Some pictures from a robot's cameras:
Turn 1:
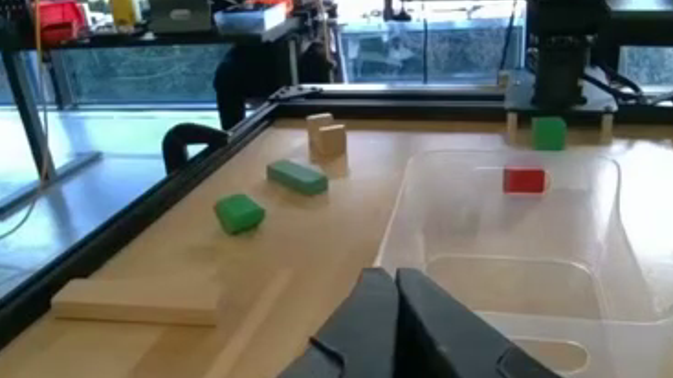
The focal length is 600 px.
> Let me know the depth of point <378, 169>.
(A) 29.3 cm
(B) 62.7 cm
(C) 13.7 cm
B
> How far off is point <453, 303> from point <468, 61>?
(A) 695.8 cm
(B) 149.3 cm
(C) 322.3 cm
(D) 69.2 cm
C
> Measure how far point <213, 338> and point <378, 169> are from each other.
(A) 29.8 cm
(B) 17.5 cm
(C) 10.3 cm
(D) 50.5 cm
A
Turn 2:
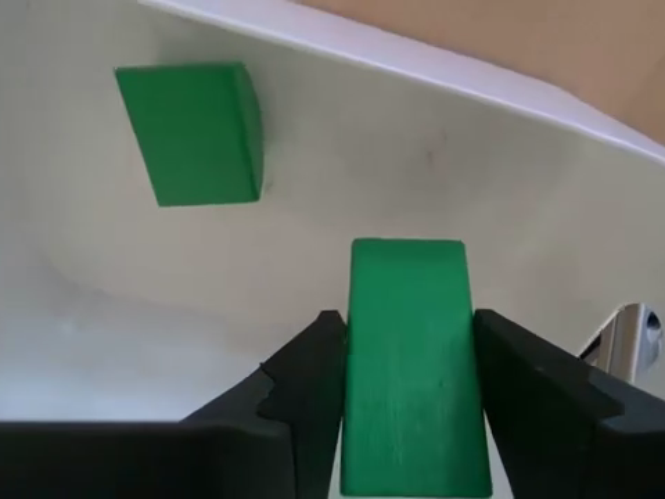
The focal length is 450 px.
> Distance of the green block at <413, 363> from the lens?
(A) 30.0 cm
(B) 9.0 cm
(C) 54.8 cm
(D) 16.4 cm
B
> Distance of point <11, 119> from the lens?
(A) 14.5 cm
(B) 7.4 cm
A
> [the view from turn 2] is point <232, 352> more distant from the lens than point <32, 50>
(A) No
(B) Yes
B
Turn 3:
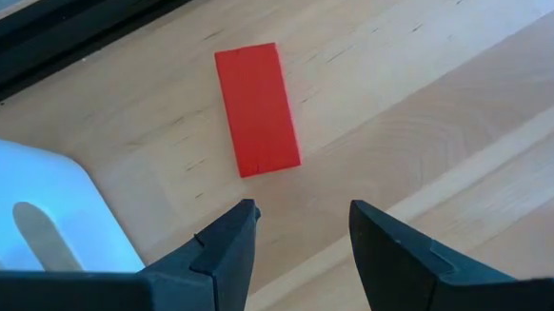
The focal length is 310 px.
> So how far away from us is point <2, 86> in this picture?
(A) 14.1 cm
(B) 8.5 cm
A
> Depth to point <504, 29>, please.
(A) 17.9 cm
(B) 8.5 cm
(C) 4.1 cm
A
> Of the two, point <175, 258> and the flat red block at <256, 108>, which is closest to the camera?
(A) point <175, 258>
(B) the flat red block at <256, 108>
A
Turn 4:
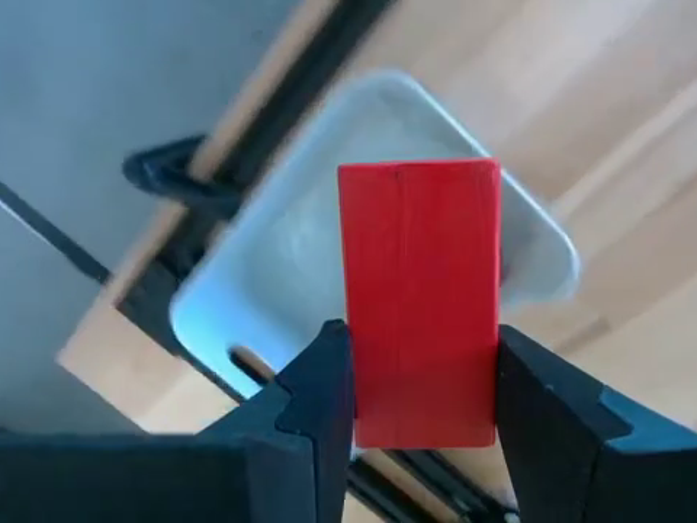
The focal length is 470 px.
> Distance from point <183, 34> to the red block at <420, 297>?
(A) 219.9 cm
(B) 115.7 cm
B
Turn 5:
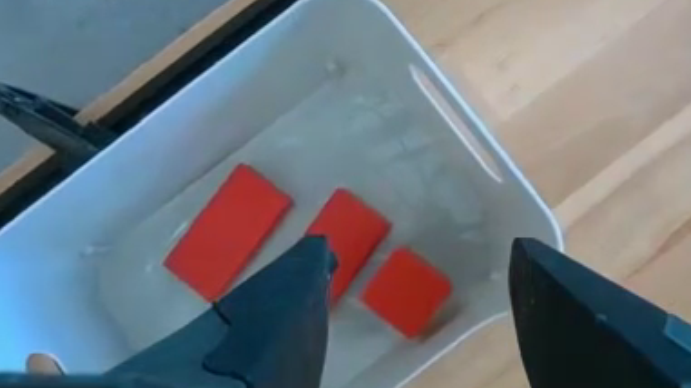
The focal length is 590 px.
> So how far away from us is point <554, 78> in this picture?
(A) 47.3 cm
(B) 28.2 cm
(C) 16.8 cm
B
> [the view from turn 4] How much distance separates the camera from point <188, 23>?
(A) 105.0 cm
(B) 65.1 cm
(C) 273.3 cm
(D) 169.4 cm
A
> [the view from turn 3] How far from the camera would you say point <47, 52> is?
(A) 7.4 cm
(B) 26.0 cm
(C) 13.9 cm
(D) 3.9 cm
C
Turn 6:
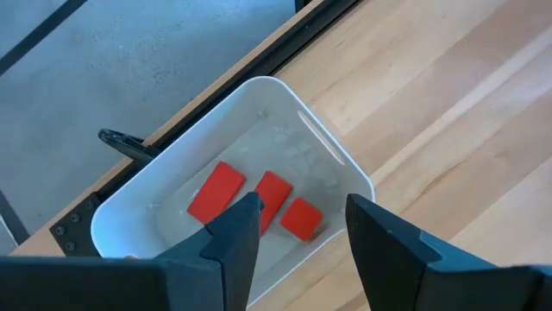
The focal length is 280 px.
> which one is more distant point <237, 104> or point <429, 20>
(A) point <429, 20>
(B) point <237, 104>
A
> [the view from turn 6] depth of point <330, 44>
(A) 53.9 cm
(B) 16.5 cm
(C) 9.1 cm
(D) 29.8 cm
D
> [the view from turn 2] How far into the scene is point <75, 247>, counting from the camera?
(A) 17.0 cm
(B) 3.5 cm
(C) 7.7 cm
A
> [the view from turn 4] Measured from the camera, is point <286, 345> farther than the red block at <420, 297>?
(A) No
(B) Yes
B
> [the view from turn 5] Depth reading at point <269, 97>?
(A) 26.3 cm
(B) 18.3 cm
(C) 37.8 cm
A
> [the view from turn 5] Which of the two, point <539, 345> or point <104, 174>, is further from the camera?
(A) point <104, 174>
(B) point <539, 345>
A
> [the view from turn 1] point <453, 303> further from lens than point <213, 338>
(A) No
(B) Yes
A
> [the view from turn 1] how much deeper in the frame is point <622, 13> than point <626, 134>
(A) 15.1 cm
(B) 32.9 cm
B
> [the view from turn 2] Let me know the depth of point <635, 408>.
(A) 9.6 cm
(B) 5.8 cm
B
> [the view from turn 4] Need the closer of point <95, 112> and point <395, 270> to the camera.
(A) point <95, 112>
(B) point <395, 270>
B
